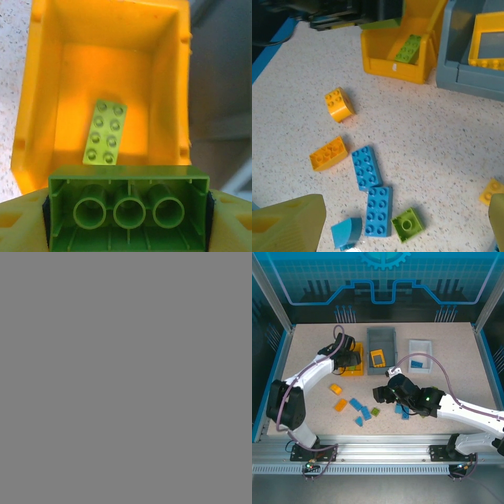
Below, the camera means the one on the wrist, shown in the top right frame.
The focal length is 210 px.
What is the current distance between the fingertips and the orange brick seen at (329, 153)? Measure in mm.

280 millimeters

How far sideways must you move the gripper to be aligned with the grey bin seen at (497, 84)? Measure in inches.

4.7 inches to the right

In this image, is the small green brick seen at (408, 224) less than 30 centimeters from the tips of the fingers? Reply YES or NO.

YES

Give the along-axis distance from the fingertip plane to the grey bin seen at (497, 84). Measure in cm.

19.6 centimeters

